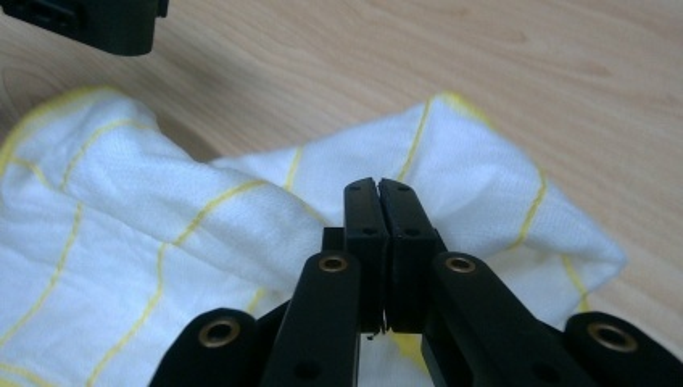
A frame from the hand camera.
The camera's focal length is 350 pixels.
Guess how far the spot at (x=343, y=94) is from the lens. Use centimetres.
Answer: 20.0
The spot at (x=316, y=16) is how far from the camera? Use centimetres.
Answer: 23.5
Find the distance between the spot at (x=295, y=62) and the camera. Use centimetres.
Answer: 21.5
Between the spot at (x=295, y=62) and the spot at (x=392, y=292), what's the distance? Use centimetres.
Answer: 17.6
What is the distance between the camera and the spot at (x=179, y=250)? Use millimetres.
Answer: 130
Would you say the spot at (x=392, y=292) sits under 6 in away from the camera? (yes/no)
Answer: yes
